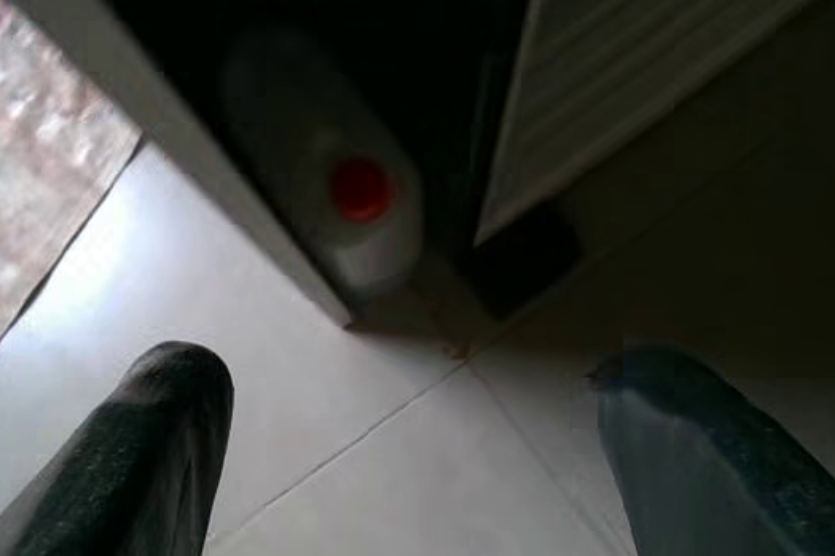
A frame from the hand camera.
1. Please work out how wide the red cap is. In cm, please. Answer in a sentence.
Edge to edge, the red cap spans 4.4 centimetres.
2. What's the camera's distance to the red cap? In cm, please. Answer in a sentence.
In this image, the depth of the red cap is roughly 43.8 centimetres.
